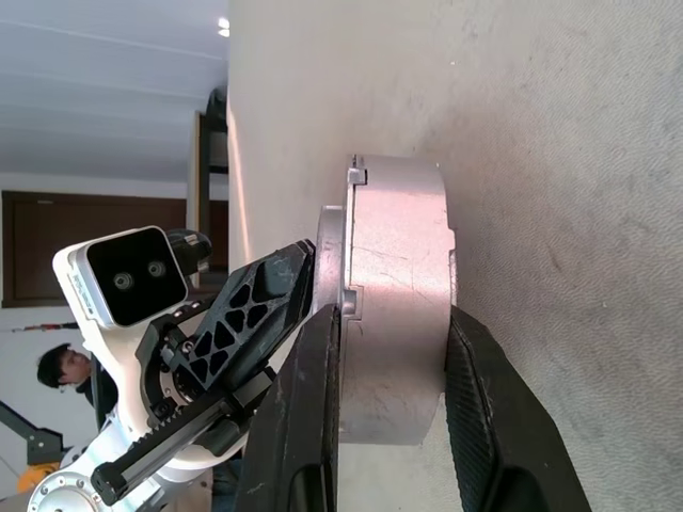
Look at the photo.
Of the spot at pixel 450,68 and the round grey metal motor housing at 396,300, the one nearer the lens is the round grey metal motor housing at 396,300.
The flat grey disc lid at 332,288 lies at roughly 100 mm from the camera.
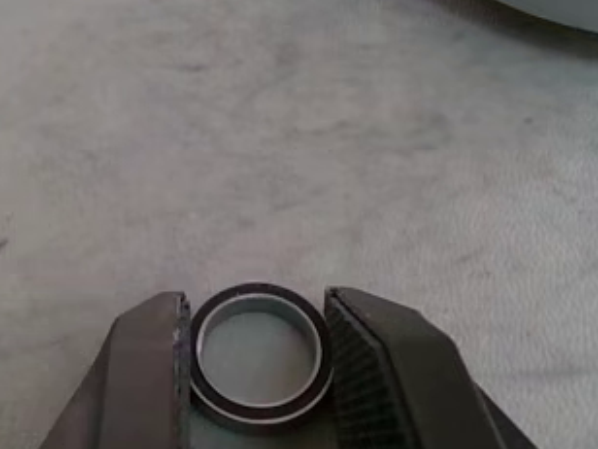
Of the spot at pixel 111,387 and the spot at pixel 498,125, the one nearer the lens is the spot at pixel 111,387.
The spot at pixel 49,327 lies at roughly 109 mm from the camera.
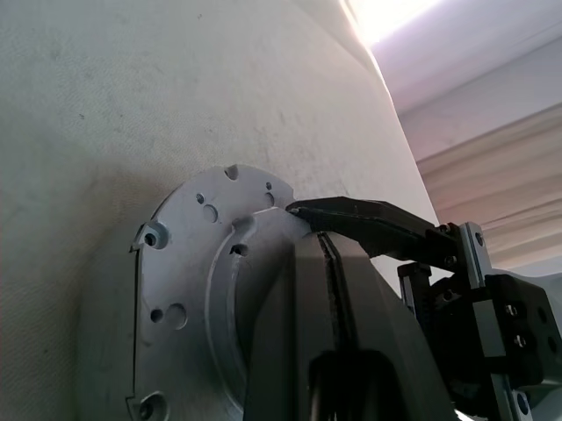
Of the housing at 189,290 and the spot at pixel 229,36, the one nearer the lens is the housing at 189,290.
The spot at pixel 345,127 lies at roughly 363 mm from the camera.
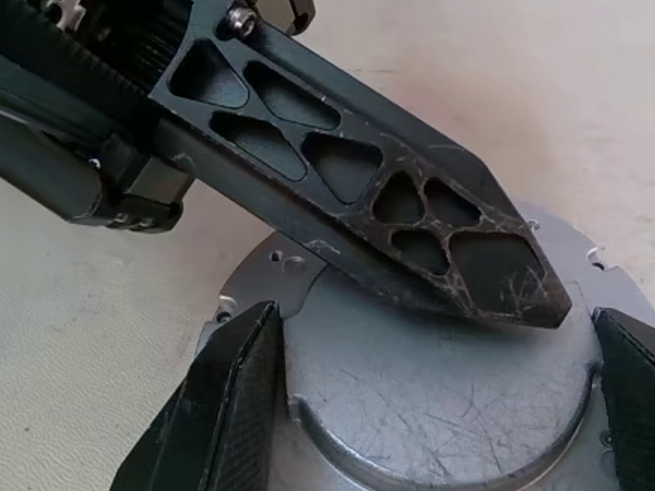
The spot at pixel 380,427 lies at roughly 91 mm from the camera.
